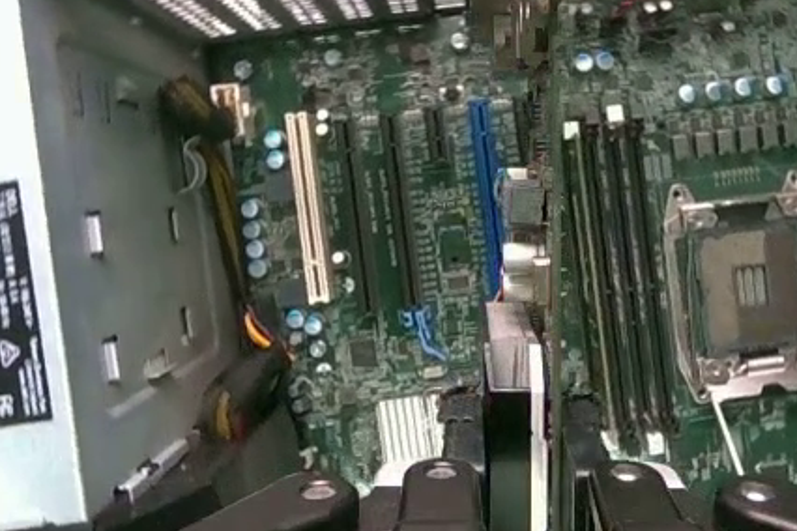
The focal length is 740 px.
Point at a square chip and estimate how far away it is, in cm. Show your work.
Location: (751, 266)
Opposite edges: (746, 228), (759, 353)
Span in the image = √((759 - 746)² + (353 - 228)²) = 126 px
True span ≈ 5.8 cm
Depth = focal length · true span / span in the image = 740 · 5.8 / 126 = 34.1 cm
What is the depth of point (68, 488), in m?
0.20
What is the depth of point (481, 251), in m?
0.34
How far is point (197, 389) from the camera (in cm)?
28.4
